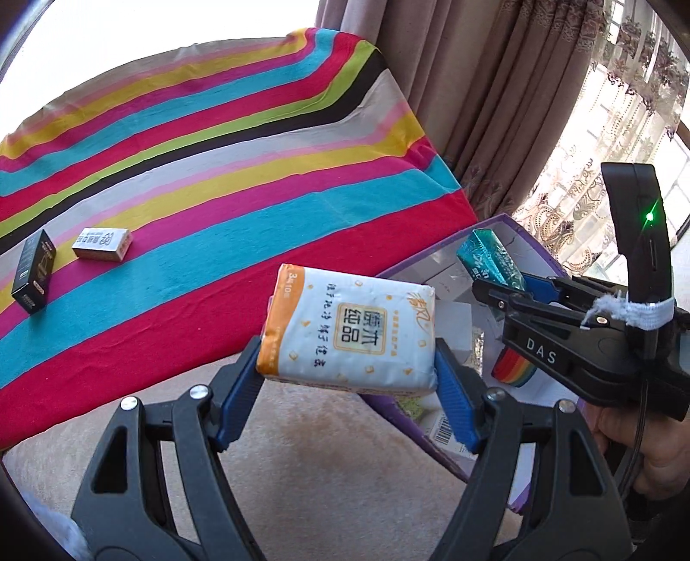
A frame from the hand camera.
Question: At what distance from the camera does the striped cloth near (x=242, y=181) appear? A rough figure will do.
Answer: Measured from the camera, the striped cloth near (x=242, y=181) is 28cm away.

Question: What is the direct line distance between the purple box near (x=539, y=255) and the striped cloth near (x=242, y=181)? A rough figure will do.
Answer: A straight line from the purple box near (x=539, y=255) to the striped cloth near (x=242, y=181) would be 41cm long.

Question: Identify the one closer to the camera: the spot at pixel (x=316, y=478) or the purple box near (x=539, y=255).
Answer: Out of the spot at pixel (x=316, y=478) and the purple box near (x=539, y=255), closest to the camera is the spot at pixel (x=316, y=478).

Question: Checking: how far is the spot at pixel (x=226, y=117) from the spot at pixel (x=339, y=385)? A rough figure will do.
Answer: As the crow flies, the spot at pixel (x=226, y=117) to the spot at pixel (x=339, y=385) is 47cm.

Question: the spot at pixel (x=246, y=53) or the spot at pixel (x=388, y=275) nearer to camera
Answer: Between the spot at pixel (x=246, y=53) and the spot at pixel (x=388, y=275), the one closer to the camera is the spot at pixel (x=388, y=275).

